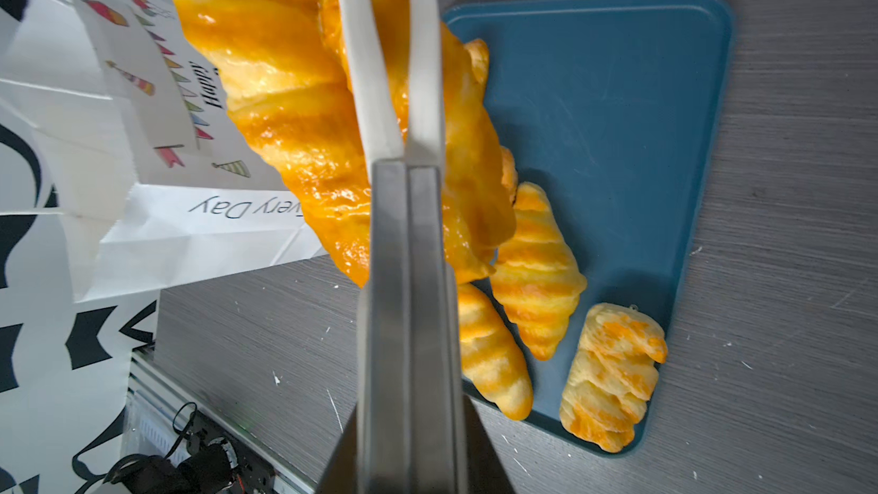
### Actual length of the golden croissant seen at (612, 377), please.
10.9 cm

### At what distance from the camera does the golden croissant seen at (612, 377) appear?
28.3 cm

